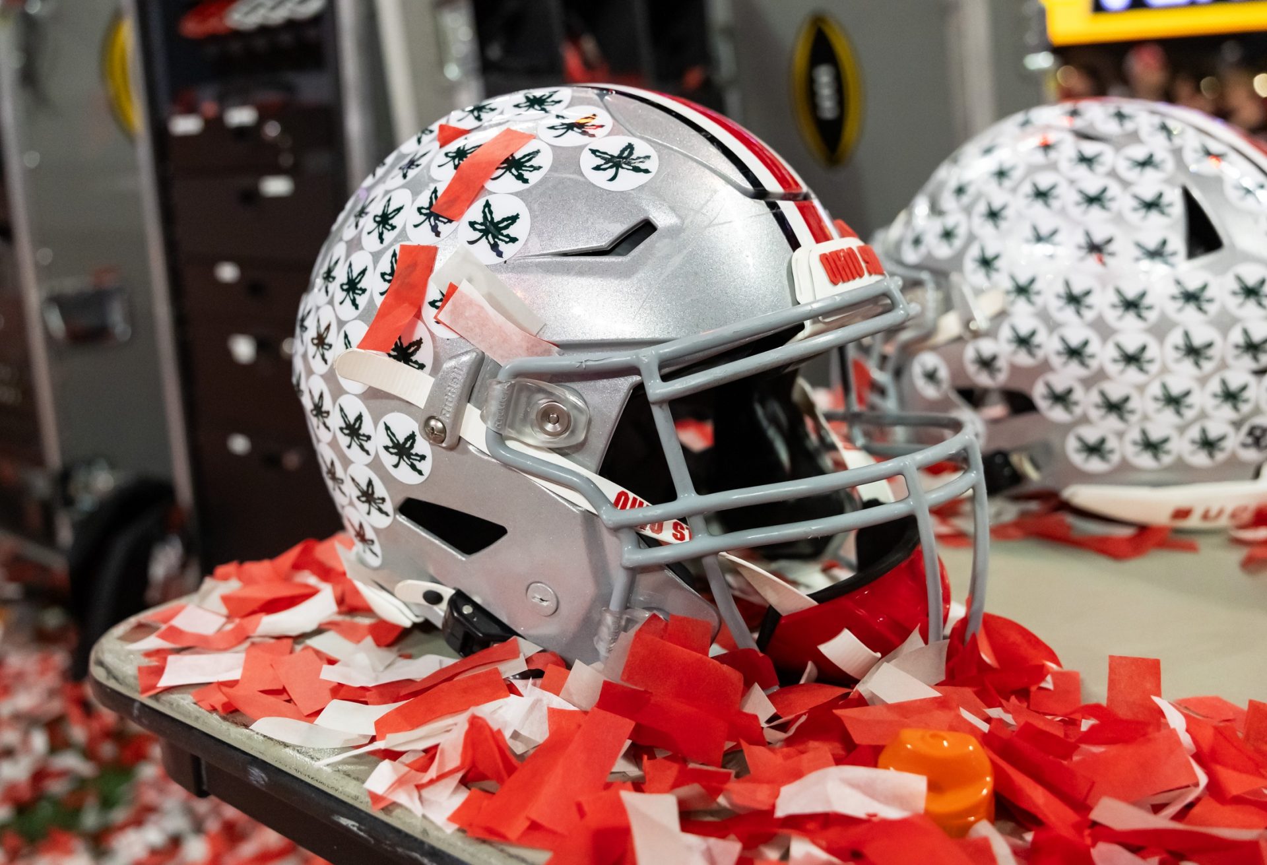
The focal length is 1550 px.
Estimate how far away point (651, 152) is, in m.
0.680
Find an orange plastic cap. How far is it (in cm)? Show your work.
Pixel: (947, 775)
Edges: (901, 731), (990, 818)
Size in the image = sqrt((990 - 901)^2 + (818 - 731)^2) = 124 px
Real size: about 4.7 cm
Depth = focal length * real size / size in the image = 1550 * 4.7 / 124 = 58.8 cm
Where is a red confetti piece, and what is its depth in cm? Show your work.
Pixel: (443, 702)
Edges: (374, 728), (503, 679)
Size in the image = sqrt((503 - 374)^2 + (728 - 679)^2) = 138 px
Real size: about 5.9 cm
Depth = focal length * real size / size in the image = 1550 * 5.9 / 138 = 66.3 cm
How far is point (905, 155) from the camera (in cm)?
161.3
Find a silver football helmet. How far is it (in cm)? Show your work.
Pixel: (614, 385)
Edges: (330, 238), (978, 578)
Size in the image = sqrt((978 - 330)^2 + (578 - 238)^2) = 732 px
Real size: about 31.6 cm
Depth = focal length * real size / size in the image = 1550 * 31.6 / 732 = 66.9 cm
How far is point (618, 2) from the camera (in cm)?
149.3
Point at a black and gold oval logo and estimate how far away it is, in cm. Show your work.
Pixel: (826, 90)
Edges: (819, 15), (835, 163)
Size in the image = sqrt((835 - 819)^2 + (163 - 15)^2) = 149 px
Real size: about 15.9 cm
Depth = focal length * real size / size in the image = 1550 * 15.9 / 149 = 165.4 cm
